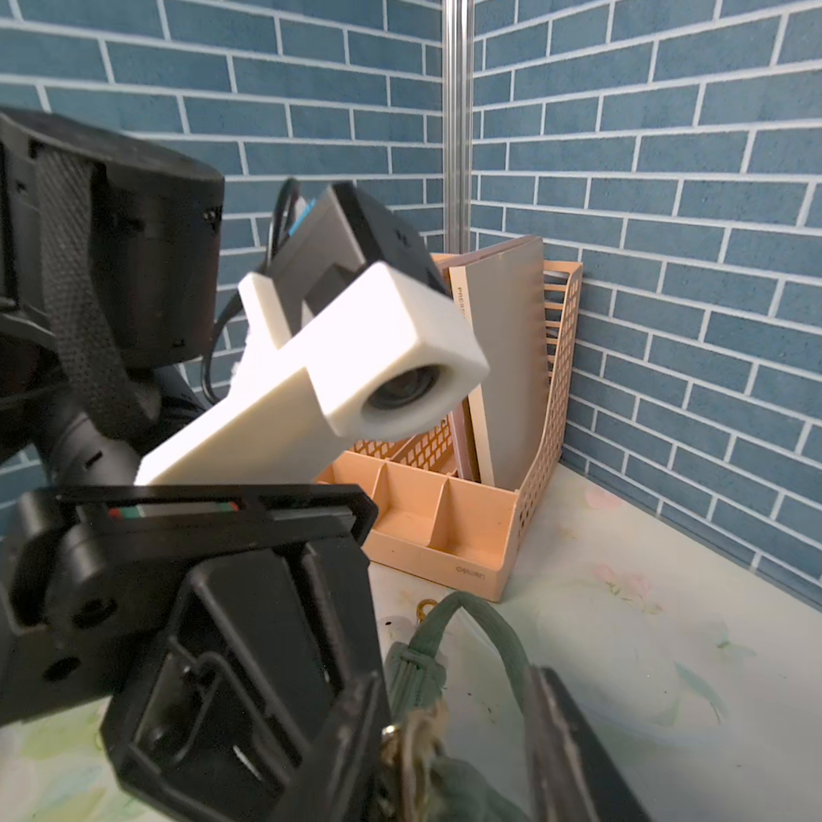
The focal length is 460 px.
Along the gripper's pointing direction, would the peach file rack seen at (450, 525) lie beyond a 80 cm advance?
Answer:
nope
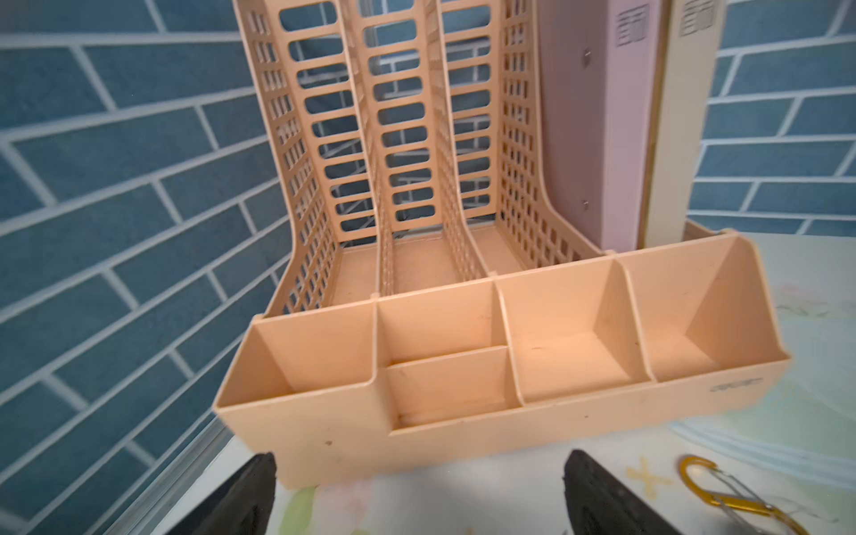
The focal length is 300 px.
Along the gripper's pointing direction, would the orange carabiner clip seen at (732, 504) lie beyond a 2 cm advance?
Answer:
yep
